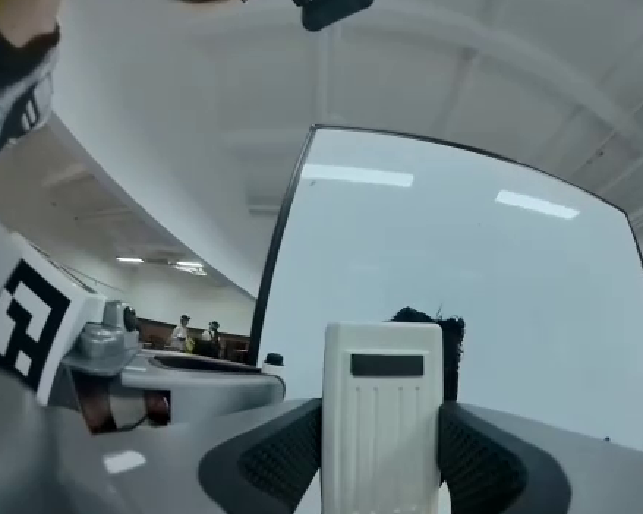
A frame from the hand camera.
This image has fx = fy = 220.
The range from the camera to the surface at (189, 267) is 5.46 m.
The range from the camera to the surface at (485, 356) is 0.29 m.
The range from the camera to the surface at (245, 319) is 4.94 m.
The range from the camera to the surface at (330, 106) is 2.28 m.
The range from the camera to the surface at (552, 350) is 0.26 m.
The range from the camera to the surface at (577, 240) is 0.34 m.
